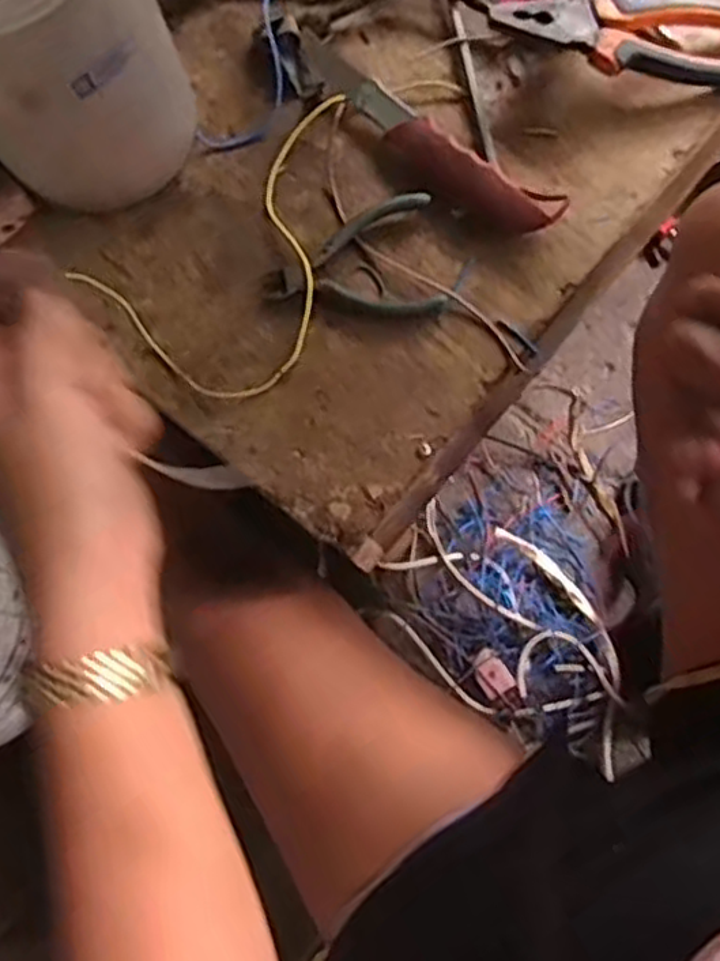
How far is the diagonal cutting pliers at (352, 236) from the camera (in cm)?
52.9
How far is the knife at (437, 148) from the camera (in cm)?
54.1
